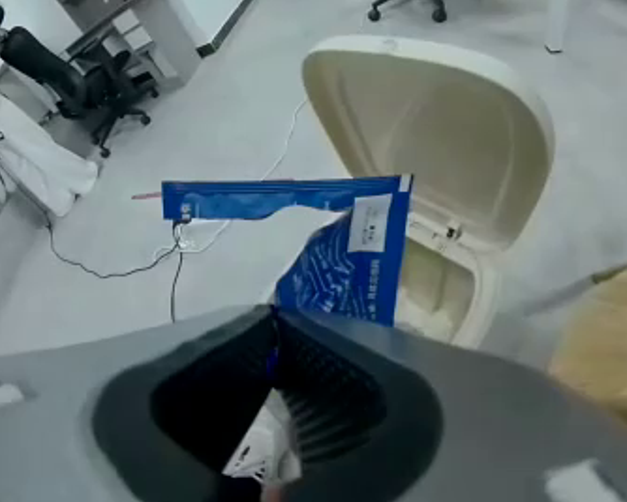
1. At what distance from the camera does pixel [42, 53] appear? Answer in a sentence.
Looking through the camera, pixel [42, 53] is about 94 centimetres away.
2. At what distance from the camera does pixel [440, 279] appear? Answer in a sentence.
Looking through the camera, pixel [440, 279] is about 46 centimetres away.
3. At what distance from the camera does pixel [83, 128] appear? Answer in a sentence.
Looking through the camera, pixel [83, 128] is about 175 centimetres away.
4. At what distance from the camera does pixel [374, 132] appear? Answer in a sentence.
Looking through the camera, pixel [374, 132] is about 21 centimetres away.
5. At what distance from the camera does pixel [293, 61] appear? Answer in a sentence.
Looking through the camera, pixel [293, 61] is about 128 centimetres away.
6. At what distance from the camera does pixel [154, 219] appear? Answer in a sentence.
Looking through the camera, pixel [154, 219] is about 110 centimetres away.
